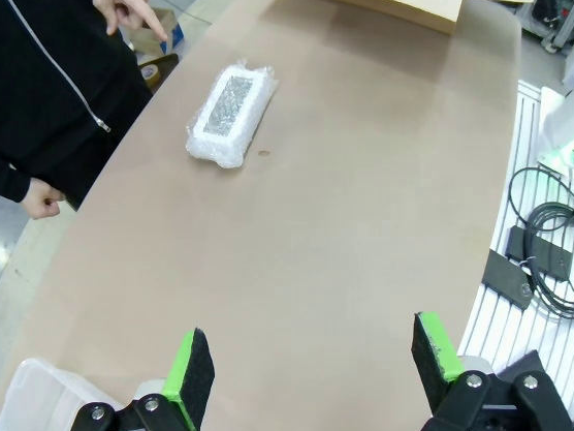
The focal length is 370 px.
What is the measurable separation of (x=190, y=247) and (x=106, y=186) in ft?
0.612

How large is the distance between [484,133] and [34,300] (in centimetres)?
77.0

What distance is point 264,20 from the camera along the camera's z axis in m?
0.663

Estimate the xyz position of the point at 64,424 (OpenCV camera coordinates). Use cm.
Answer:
(-32.8, 30.3, 41.7)

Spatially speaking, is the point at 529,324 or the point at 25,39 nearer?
the point at 25,39

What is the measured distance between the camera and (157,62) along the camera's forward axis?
1.837 metres

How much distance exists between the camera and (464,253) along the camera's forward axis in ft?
1.547

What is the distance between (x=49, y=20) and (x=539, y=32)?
92.51 inches

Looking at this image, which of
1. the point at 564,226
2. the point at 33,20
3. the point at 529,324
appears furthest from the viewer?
the point at 564,226

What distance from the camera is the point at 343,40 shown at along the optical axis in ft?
2.055

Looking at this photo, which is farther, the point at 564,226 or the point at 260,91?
the point at 564,226

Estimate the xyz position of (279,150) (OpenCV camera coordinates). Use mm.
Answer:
(-12, -97, 549)

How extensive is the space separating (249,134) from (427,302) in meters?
0.341

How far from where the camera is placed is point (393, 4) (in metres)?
0.610

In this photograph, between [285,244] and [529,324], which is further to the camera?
[529,324]

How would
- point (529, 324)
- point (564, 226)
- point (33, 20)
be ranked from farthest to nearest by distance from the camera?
1. point (564, 226)
2. point (529, 324)
3. point (33, 20)

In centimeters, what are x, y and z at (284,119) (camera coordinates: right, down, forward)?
(-0.4, -15.0, 56.9)

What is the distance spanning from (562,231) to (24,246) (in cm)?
204.9

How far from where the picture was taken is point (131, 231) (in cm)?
52.0

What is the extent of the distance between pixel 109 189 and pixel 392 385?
501mm

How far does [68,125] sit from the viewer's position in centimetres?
57.6

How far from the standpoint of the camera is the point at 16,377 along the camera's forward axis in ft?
1.145

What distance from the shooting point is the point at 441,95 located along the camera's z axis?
1.864 ft
